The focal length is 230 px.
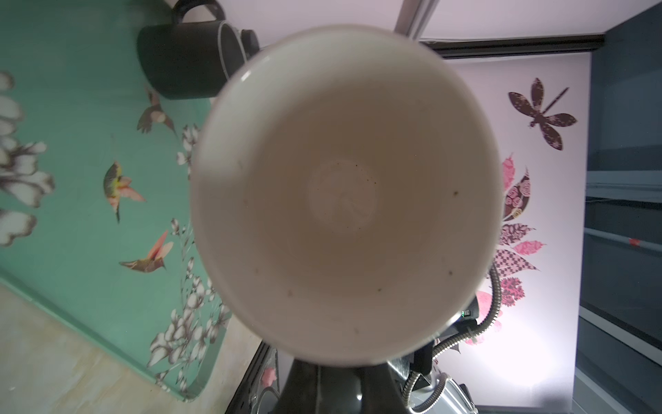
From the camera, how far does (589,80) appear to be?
2.117ft

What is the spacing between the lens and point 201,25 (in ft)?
0.876

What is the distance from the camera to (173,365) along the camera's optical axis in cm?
31.0

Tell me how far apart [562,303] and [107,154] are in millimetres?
1069

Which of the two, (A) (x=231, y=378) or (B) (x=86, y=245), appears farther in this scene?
(A) (x=231, y=378)

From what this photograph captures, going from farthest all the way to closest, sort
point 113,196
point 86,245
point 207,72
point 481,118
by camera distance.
point 207,72 → point 113,196 → point 86,245 → point 481,118

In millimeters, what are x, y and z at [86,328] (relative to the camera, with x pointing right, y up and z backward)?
(-224, -110, -207)

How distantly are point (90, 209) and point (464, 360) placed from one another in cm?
93.0

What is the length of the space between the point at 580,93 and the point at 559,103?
0.061m

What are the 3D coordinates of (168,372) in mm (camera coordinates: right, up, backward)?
(-218, -215, -302)

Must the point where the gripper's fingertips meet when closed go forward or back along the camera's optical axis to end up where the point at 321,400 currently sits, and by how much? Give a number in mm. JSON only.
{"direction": "back", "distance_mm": 37}

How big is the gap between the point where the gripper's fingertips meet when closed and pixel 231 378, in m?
0.520

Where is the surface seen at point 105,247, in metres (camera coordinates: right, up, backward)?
(-0.224, -0.046, -0.224)

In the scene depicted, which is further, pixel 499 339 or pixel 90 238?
pixel 499 339

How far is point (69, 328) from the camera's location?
0.648 ft

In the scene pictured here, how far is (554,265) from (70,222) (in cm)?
101.6

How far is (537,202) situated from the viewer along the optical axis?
0.674 metres

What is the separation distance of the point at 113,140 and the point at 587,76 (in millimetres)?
1054

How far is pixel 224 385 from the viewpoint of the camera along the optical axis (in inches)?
17.28

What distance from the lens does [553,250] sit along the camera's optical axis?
0.680 metres

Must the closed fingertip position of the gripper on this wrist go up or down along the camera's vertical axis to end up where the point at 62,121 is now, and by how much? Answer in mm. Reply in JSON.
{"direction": "up", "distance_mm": 109}

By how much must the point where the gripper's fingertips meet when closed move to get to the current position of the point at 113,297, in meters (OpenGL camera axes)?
(-0.222, -0.043, -0.137)

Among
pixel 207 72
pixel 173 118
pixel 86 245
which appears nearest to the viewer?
pixel 86 245

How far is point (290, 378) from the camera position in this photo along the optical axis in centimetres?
6.4

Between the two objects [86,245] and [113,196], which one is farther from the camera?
[113,196]

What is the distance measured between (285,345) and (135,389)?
0.335m

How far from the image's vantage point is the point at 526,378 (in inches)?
27.93
